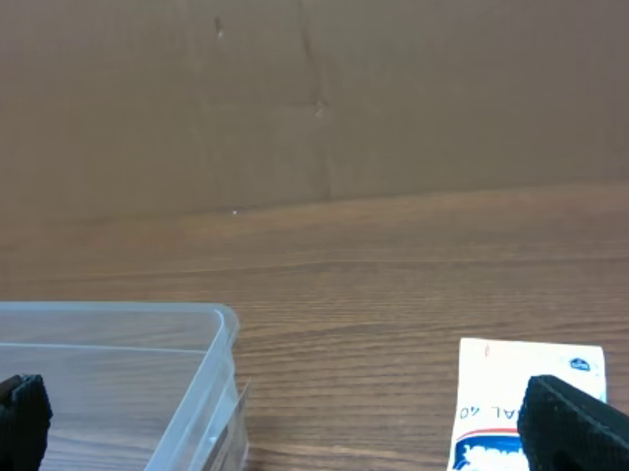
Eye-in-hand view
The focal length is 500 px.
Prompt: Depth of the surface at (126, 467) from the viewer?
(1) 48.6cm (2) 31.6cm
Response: (2)

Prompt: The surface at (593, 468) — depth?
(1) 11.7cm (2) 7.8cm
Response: (2)

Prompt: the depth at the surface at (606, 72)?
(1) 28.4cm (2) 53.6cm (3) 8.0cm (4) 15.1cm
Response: (2)

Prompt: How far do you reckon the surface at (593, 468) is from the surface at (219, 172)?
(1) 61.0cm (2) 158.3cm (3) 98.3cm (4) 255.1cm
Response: (1)

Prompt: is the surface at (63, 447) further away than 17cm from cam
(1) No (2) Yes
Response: (2)

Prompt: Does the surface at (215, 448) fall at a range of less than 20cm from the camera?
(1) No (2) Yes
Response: (1)

